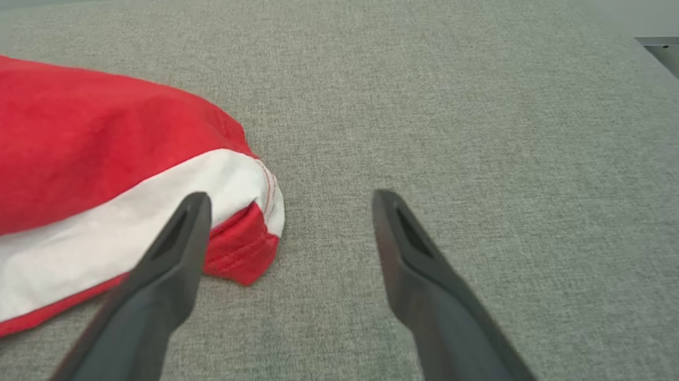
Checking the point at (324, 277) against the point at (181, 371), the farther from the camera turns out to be the point at (324, 277).
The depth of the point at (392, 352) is 16.1 cm.
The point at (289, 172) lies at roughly 20.5 cm from the camera.
